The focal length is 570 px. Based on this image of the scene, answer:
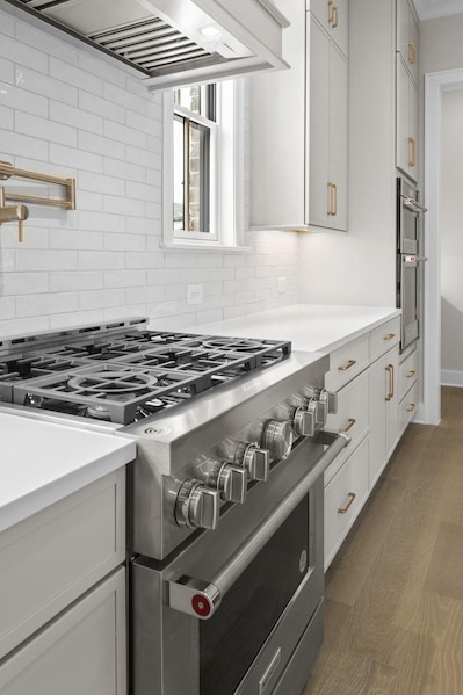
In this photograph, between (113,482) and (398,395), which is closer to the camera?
(113,482)

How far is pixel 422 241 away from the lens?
4215 mm

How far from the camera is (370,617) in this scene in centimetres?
208

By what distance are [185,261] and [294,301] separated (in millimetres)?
1405

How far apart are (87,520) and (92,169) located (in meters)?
1.21

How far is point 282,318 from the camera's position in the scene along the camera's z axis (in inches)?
109

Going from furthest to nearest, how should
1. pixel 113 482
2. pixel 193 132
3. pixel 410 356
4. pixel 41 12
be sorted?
pixel 410 356
pixel 193 132
pixel 41 12
pixel 113 482

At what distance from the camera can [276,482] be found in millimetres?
1348

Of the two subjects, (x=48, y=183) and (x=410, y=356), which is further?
(x=410, y=356)

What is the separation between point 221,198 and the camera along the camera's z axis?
267 centimetres

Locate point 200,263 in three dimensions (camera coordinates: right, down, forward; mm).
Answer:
(-134, -355, 2364)

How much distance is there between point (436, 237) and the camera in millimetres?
4219

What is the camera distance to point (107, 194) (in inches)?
69.9

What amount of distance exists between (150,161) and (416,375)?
2864mm

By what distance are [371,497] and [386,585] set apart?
793 mm

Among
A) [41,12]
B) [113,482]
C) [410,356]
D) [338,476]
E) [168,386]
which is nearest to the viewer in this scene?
[113,482]

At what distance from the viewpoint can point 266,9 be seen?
1.59 m

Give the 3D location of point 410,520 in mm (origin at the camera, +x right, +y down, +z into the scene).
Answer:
(829, 797, 2824)

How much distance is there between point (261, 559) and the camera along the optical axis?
131cm

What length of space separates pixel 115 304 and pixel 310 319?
1.16 metres

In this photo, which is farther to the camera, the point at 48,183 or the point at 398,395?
the point at 398,395

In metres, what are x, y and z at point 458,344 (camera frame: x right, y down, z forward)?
(2.16, -0.05, 5.62)

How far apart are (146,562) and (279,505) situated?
493 mm
